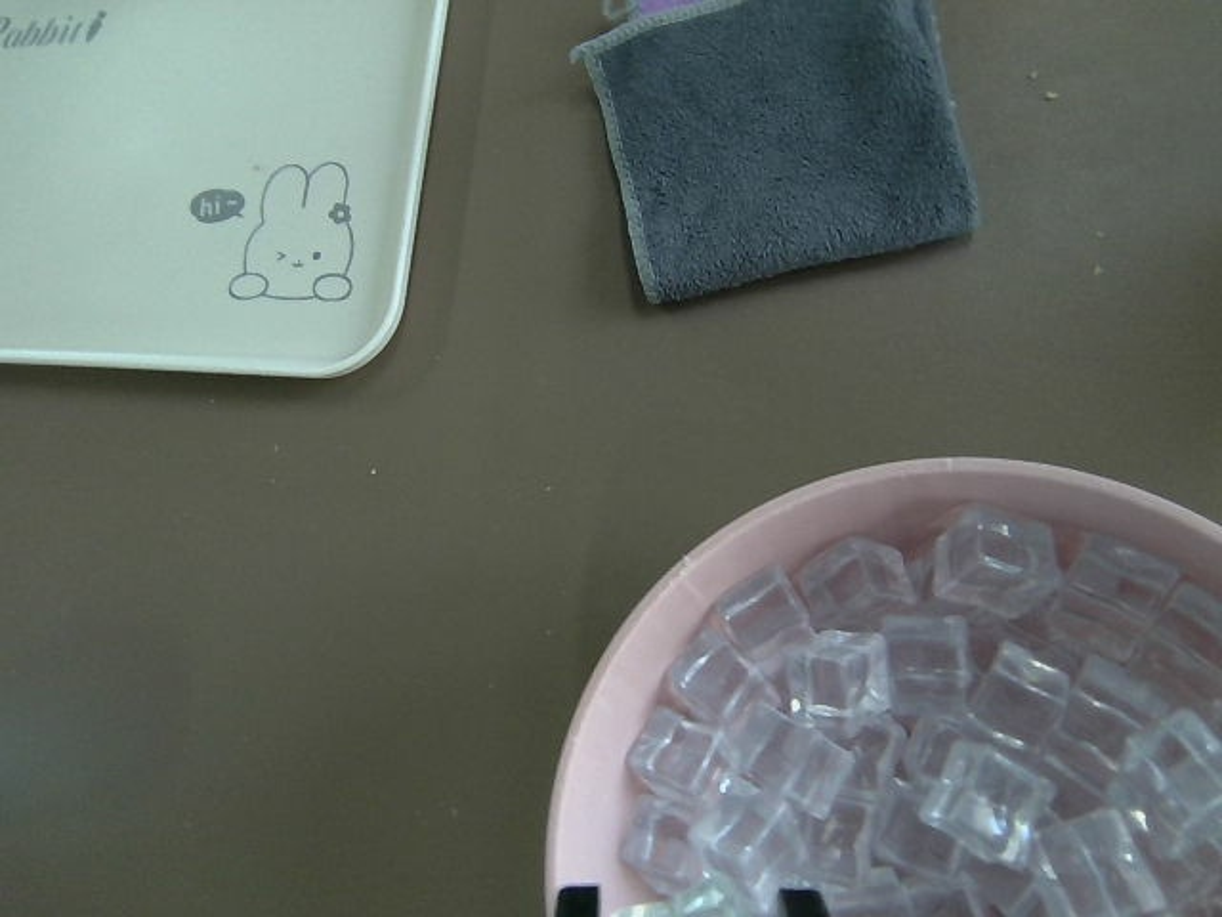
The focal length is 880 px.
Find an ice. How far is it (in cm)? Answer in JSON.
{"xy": [986, 801], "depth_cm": 23.1}
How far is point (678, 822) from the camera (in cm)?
24.5
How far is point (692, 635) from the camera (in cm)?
25.5
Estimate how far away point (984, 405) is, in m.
0.308
